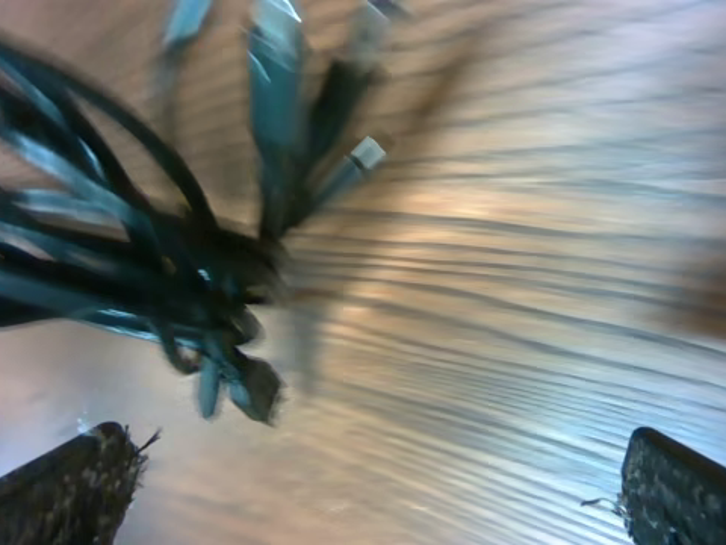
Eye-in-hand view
Give the depth of pixel (x=622, y=261) relative to the camera. (in metres) Number only.
=> 0.115
Give me the range from the camera to pixel (x=62, y=259). (in metres) Number only.
=> 0.142
Say the depth of pixel (x=301, y=374). (in metres) Number only.
=> 0.199
